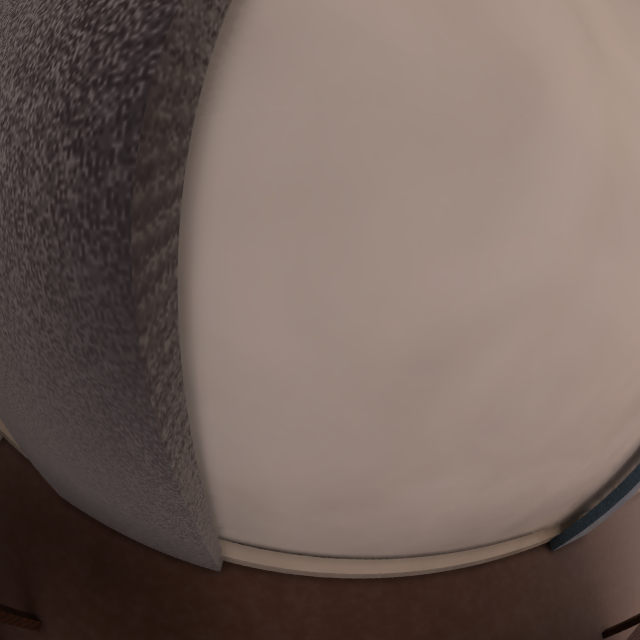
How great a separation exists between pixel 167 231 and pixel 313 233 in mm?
140

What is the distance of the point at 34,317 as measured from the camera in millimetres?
191

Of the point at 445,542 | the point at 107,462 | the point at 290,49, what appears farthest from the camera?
the point at 445,542

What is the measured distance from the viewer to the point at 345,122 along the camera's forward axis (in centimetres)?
21.4

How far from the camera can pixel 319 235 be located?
0.266 m

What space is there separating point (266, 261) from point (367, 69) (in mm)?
229

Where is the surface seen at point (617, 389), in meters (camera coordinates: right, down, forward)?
(0.688, 0.161, 0.348)

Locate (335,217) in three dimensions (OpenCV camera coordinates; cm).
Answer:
(1.5, -10.1, 25.7)

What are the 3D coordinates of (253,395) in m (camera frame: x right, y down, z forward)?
(-0.093, 0.105, 0.365)

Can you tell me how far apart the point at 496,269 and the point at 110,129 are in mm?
386

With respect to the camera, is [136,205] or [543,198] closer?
[136,205]

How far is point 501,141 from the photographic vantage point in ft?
0.666

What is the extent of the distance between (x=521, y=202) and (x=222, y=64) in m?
0.356

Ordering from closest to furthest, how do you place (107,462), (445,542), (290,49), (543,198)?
(290,49) → (543,198) → (107,462) → (445,542)

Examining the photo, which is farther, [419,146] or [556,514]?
[556,514]

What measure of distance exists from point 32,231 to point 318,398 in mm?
394

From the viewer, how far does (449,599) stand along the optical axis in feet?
1.946

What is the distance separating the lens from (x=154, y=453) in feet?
0.871

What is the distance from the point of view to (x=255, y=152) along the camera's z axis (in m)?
0.230

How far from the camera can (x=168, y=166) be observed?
6.60 inches

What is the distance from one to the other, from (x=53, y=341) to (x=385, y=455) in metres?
0.501

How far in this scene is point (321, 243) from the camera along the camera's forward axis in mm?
269

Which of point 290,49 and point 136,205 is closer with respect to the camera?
point 136,205
